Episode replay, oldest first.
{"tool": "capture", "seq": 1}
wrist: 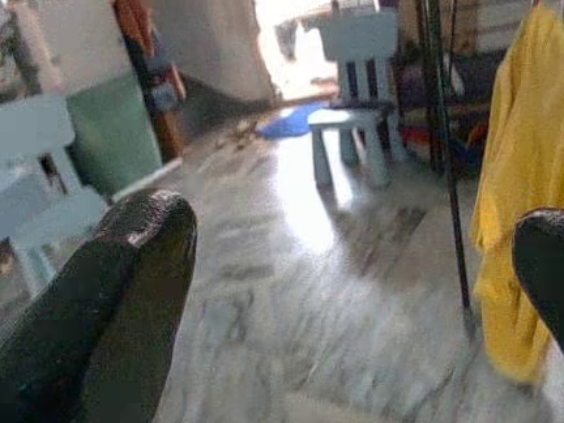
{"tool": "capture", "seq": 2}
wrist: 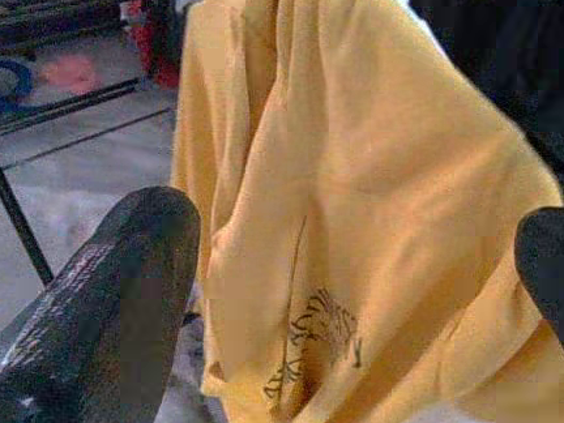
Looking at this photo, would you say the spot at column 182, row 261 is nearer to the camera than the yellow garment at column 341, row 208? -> Yes.
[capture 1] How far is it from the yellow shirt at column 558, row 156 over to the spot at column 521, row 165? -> 5.2 centimetres.
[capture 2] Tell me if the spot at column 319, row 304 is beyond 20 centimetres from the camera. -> Yes.
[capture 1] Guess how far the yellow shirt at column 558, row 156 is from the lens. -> 59.7 centimetres.
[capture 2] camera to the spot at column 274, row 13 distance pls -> 28.1 centimetres.
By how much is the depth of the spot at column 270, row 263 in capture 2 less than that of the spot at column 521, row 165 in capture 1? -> 29.6 centimetres.
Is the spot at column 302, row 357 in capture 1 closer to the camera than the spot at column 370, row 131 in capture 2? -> No.
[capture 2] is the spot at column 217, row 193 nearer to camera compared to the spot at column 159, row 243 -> No.
